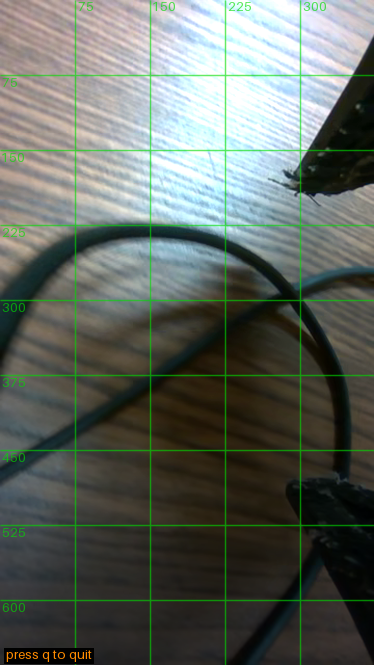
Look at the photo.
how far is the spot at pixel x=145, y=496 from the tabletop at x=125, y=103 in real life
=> 127 mm
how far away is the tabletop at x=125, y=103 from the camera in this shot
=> 115 mm
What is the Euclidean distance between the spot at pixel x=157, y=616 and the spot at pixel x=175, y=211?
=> 121 mm
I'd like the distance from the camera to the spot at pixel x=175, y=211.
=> 113 mm
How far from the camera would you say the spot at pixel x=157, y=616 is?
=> 92 mm
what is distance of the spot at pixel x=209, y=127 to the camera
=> 123 mm
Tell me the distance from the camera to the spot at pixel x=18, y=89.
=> 104 mm
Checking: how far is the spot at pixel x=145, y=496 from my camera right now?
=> 96 mm
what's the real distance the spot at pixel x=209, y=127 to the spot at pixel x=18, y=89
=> 64 mm
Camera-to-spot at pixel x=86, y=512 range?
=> 91 mm
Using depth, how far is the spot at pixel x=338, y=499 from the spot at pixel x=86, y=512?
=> 66 mm
